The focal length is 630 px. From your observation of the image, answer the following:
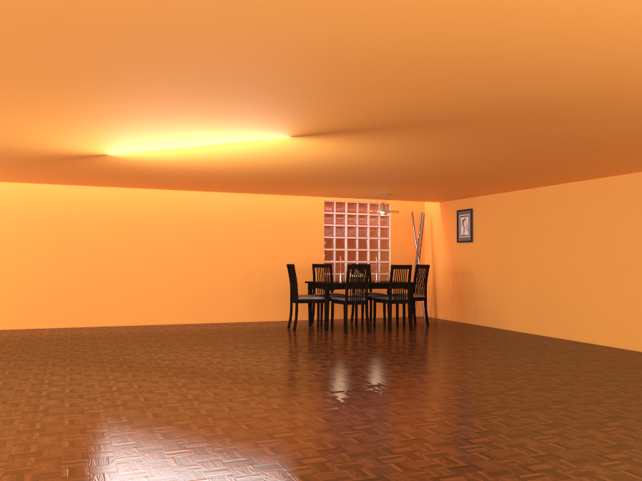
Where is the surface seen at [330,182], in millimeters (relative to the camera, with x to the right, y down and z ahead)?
(108, -645, 7048)

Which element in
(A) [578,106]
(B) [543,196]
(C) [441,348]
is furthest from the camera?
(B) [543,196]

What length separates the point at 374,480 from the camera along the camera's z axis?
2470mm

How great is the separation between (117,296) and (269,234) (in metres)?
2.16

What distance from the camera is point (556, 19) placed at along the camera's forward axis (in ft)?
7.32

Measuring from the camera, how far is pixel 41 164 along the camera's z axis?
5.83m

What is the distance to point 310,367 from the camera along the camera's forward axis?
16.6 feet

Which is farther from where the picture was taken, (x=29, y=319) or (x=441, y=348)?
(x=29, y=319)

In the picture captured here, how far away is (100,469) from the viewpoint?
8.53 feet

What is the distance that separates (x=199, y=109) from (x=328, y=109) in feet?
2.43

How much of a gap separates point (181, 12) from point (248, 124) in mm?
1840

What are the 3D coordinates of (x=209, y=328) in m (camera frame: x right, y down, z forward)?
(-1.37, 1.08, 7.86)

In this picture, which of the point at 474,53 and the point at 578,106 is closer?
the point at 474,53

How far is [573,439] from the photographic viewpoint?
10.00 ft

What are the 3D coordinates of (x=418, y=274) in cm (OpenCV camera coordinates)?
(144, 51, 936)

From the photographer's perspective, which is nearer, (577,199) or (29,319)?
(577,199)

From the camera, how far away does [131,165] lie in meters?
5.87

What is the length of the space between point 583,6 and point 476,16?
1.15ft

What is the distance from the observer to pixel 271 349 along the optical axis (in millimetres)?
6027

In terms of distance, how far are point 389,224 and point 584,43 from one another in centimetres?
708

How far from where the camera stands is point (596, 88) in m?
3.11

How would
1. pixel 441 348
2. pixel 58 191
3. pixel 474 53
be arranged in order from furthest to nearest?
pixel 58 191, pixel 441 348, pixel 474 53

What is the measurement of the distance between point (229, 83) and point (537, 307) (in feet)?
17.7
